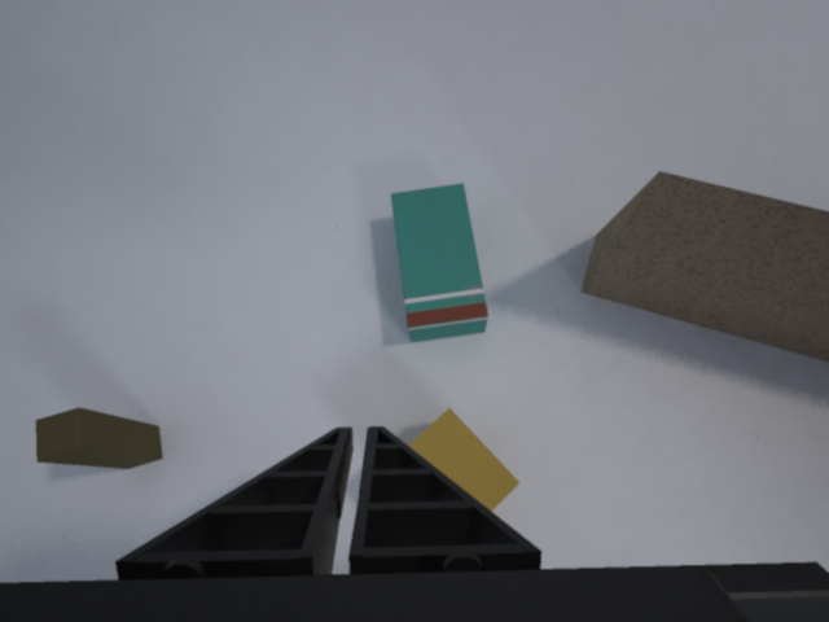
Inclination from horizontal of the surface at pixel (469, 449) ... 0°
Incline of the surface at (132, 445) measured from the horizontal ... 90°
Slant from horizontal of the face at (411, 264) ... 0°
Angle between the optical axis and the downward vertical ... 20°
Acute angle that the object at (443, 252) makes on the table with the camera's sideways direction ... 83°
